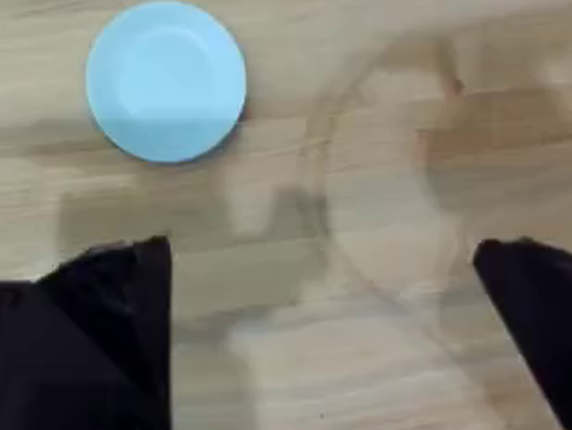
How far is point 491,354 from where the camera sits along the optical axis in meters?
0.557

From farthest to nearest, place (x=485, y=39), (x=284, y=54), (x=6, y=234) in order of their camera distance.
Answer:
(x=485, y=39) > (x=284, y=54) > (x=6, y=234)

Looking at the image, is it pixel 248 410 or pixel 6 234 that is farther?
pixel 248 410

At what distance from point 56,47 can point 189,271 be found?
18.8cm

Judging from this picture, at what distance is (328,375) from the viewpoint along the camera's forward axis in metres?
0.523

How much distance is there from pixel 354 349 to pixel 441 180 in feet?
0.473

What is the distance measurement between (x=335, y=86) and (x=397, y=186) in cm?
8.9

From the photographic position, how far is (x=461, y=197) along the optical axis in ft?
1.788

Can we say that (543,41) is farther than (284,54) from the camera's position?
Yes

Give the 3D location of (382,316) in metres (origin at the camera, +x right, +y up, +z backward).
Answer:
(0.071, -0.076, -0.532)

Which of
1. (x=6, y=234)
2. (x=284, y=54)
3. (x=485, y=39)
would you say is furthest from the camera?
(x=485, y=39)

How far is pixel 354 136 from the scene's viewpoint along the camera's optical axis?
520 millimetres

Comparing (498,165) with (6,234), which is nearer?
(6,234)

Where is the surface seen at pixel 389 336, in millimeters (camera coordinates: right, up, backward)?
(77, -92, -535)

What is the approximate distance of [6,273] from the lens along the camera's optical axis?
1.496 feet

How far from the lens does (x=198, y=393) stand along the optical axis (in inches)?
19.58

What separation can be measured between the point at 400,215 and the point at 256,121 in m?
0.132

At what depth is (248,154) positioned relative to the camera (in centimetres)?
49.9

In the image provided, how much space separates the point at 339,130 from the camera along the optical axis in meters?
0.517

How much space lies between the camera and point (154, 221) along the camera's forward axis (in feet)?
1.585

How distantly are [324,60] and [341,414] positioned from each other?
0.266 metres

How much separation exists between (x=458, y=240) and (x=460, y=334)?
7.3cm

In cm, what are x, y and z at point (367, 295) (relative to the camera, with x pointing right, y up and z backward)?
(6.0, -6.1, -52.9)
